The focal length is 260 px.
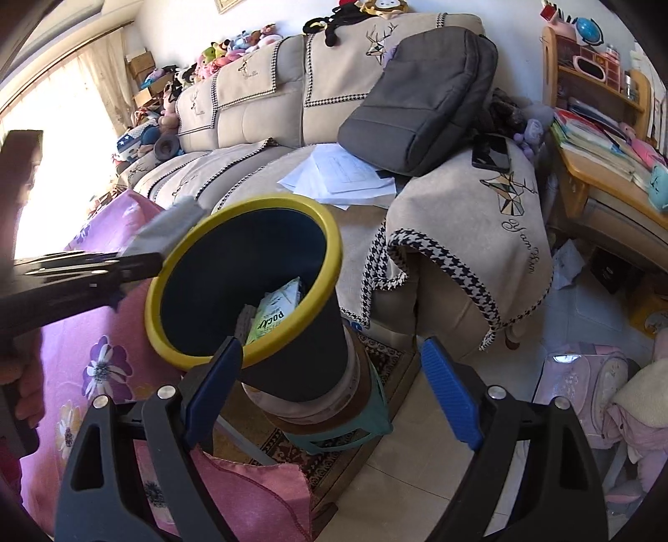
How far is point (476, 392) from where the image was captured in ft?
0.230

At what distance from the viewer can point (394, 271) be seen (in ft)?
1.571

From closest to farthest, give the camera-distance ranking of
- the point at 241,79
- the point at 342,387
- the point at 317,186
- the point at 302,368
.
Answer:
the point at 302,368 → the point at 342,387 → the point at 317,186 → the point at 241,79

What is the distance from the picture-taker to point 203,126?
1.434m

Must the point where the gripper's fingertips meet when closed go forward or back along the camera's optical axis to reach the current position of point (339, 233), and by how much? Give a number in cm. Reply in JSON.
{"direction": "forward", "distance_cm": 10.8}

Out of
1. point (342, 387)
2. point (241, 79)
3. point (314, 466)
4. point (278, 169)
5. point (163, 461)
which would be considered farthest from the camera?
point (241, 79)

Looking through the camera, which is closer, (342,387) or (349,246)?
(342,387)

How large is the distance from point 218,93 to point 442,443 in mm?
2052

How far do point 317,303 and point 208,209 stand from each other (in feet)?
2.763

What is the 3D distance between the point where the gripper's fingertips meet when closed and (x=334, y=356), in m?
0.221

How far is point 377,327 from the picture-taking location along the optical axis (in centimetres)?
79.7

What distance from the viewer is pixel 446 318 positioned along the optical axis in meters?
0.522

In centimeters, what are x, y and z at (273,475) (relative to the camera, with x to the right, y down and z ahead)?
(-11.2, 39.2, 37.0)

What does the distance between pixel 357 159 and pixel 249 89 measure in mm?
976

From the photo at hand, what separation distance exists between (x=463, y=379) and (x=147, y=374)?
250mm

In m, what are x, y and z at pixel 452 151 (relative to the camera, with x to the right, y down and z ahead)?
(0.237, -0.239, 0.423)

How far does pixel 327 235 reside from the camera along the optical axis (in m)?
0.237

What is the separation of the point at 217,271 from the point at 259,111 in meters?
1.134

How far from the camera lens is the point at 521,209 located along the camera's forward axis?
1.016ft

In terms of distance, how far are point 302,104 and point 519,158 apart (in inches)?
38.27

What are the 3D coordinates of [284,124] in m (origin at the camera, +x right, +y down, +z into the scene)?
(-0.227, -0.710, 1.064)

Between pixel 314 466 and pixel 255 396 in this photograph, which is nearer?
pixel 255 396

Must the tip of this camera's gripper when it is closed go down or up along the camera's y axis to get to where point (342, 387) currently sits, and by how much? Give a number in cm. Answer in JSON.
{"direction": "down", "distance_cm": 15.3}

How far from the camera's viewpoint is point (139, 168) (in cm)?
155.5

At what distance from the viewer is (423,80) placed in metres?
0.415

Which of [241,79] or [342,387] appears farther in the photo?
[241,79]

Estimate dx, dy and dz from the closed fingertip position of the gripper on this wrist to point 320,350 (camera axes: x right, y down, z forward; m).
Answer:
(-0.014, 0.052, 0.155)
